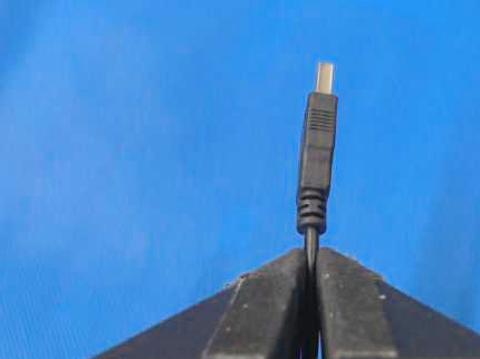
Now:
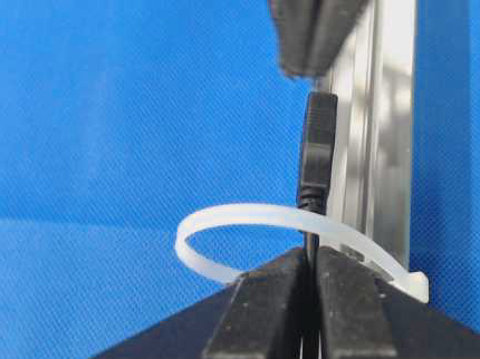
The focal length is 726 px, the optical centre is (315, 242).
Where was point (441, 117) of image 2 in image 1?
out of view
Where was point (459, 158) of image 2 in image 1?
out of view
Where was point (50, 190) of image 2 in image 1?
out of view
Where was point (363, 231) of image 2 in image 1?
out of view
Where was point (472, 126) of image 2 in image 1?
out of view
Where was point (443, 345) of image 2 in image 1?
on the gripper
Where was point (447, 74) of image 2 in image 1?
out of view
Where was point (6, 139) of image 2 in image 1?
out of view
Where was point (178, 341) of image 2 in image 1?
on the gripper
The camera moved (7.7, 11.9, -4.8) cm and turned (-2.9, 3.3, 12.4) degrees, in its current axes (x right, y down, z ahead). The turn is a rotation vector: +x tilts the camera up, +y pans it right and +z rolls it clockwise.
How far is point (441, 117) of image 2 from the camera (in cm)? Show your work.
Same point in image 1: out of view, so can't triangulate
Depth by eye ≈ 25.1 cm
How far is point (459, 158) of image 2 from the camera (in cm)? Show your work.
Same point in image 1: out of view, so can't triangulate
Depth by eye ≈ 24.4 cm
